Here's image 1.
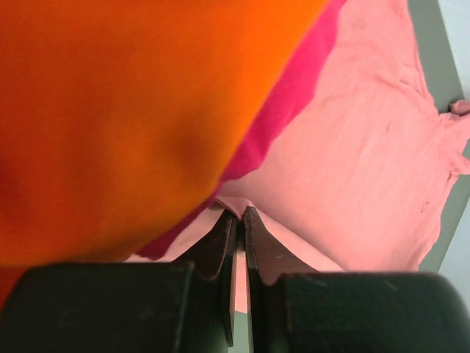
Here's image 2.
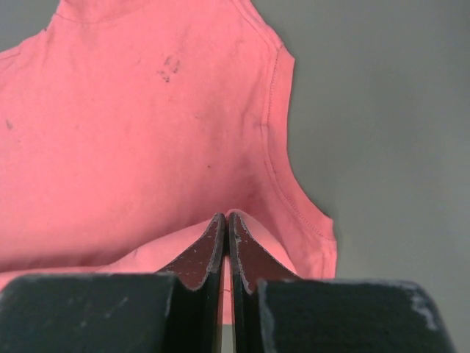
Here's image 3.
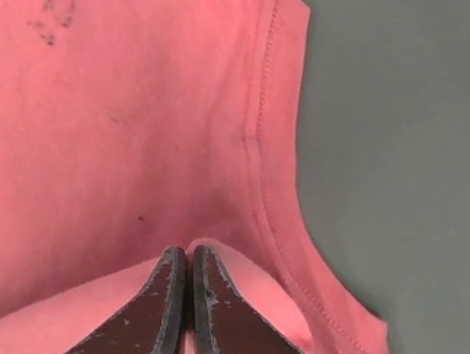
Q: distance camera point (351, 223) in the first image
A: 37.2 cm
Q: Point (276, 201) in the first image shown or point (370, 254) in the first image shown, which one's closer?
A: Point (276, 201) in the first image shown
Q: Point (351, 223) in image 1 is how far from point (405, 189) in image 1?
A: 15.2 cm
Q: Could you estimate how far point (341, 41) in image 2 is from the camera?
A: 27.8 cm
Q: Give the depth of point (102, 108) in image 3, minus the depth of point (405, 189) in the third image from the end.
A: -14.8 cm
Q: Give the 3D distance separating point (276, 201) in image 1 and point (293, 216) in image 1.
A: 3.5 cm
